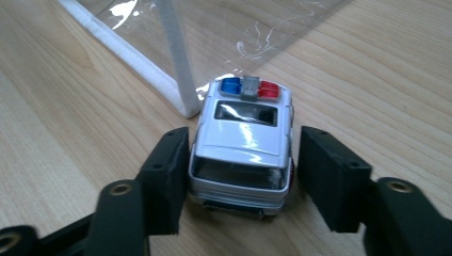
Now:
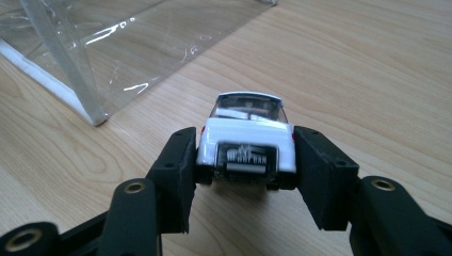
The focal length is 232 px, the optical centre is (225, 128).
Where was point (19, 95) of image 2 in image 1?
[89, 65]
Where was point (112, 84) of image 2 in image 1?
[202, 61]
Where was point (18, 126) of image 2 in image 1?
[90, 107]
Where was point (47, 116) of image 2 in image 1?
[124, 97]
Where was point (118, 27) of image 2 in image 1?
out of view
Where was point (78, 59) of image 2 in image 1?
[156, 23]
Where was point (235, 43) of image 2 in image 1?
[358, 17]
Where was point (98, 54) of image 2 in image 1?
[180, 19]
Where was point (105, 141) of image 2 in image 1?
hidden
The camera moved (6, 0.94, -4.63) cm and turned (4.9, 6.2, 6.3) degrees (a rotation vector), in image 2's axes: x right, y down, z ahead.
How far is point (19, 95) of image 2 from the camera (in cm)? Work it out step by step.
In image 1: (89, 65)
Lens distortion: small
Without the rotation = (89, 65) rotated by (-4.9, -6.2, -6.3) degrees = (50, 99)
Parallax in x = 50 - 19 = 31 px
Pixels from centre = 50 - 225 = -175 px
Depth = (focal length * move right - pixels from centre * move ahead) / parallax = (232 * 6 - (-175) * (-4.63)) / 31 = (1392 - 810.25) / 31 = 581.75 / 31 = 18.8 cm
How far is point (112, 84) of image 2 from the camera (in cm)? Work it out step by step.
In image 1: (202, 61)
Lens distortion: small
Without the rotation = (202, 61) rotated by (-4.9, -6.2, -6.3) degrees = (171, 85)
Parallax in x = 171 - 112 = 59 px
Pixels from centre = 171 - 225 = -54 px
Depth = (focal length * move right - pixels from centre * move ahead) / parallax = (232 * 6 - (-54) * (-4.63)) / 59 = (1392 - 250.02) / 59 = 1141.98 / 59 = 19.4 cm
